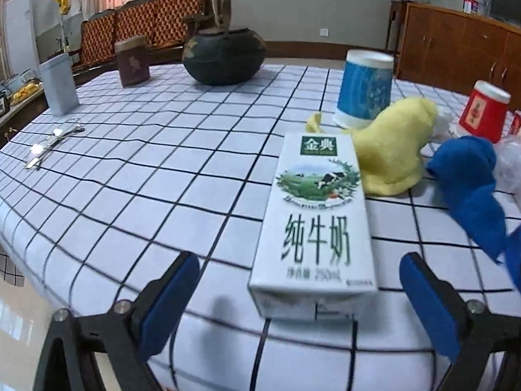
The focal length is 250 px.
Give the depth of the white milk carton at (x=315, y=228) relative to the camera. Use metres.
It's 0.115 metres away.

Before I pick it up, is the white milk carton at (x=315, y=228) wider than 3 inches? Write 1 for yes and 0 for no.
0

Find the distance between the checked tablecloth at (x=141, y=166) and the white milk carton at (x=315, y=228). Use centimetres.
My estimate is 19.0 centimetres.

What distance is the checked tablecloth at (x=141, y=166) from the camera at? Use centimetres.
It's 21.0 centimetres away.

